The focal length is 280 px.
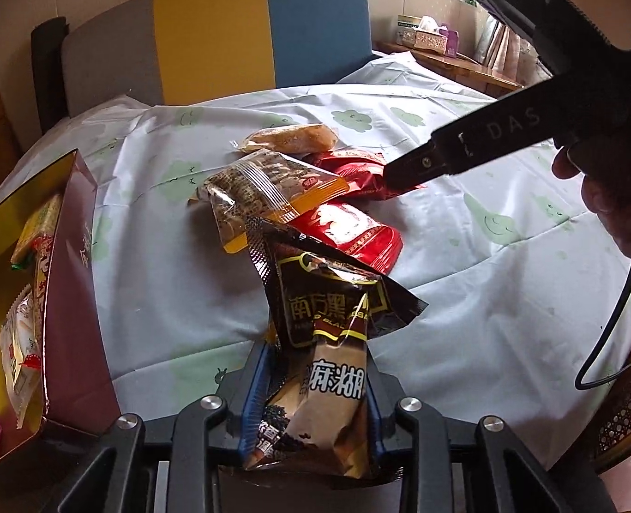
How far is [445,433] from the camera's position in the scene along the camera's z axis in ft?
0.192

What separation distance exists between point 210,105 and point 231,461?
43.6 cm

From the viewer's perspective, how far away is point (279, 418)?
0.262 feet

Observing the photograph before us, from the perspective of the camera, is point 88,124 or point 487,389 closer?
point 487,389

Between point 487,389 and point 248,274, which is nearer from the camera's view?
point 487,389

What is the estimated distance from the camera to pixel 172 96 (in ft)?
2.407

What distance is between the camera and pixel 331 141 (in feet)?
0.747

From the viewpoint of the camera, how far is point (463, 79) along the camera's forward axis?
772 millimetres

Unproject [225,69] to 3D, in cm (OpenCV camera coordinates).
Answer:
(-28.2, -61.0, 74.1)

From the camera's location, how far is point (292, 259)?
0.113 m

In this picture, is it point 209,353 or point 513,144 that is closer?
point 513,144

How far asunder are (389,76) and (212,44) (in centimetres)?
56.7

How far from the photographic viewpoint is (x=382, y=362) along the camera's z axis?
0.124 m

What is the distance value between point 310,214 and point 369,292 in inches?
3.15

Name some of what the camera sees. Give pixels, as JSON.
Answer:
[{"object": "colour-block chair", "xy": [223, 30]}]

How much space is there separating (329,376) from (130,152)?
0.336m

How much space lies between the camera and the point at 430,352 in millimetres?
127

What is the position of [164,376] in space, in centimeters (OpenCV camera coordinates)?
(-7.3, 5.6, 11.4)
